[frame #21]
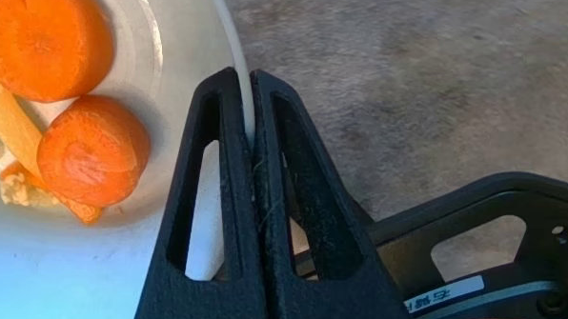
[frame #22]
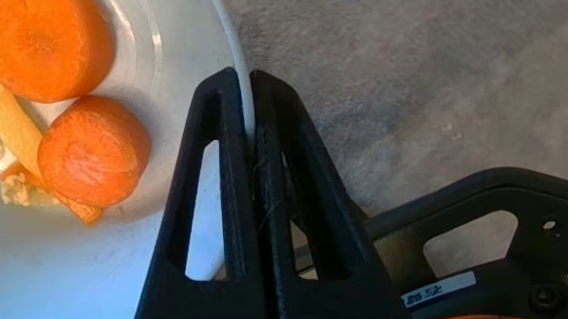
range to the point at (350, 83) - 74.1 cm
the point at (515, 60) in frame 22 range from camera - 72.0 cm
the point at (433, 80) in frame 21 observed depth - 74.0 cm
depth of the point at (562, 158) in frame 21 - 76.6 cm
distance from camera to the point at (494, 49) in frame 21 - 72.3 cm
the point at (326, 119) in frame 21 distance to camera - 75.9 cm
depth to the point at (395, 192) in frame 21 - 79.3 cm
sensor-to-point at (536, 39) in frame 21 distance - 71.6 cm
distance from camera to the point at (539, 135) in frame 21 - 75.7 cm
